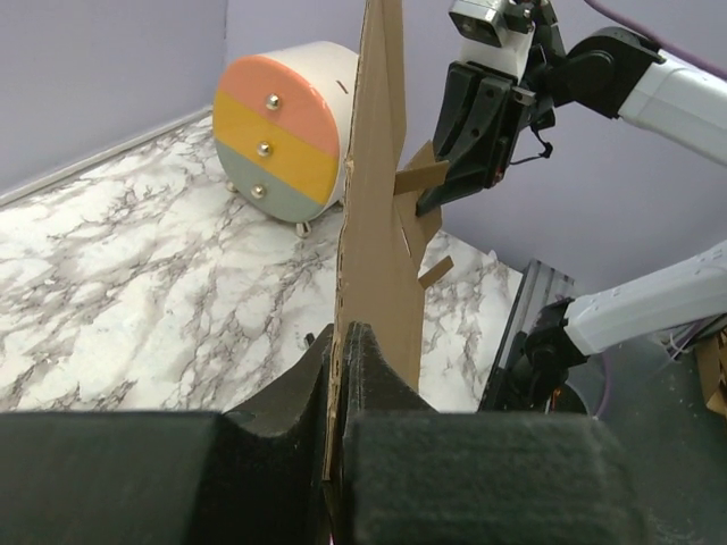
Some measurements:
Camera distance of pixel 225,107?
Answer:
0.656 meters.
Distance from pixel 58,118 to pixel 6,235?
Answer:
0.198 meters.
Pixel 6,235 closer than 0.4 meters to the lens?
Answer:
Nope.
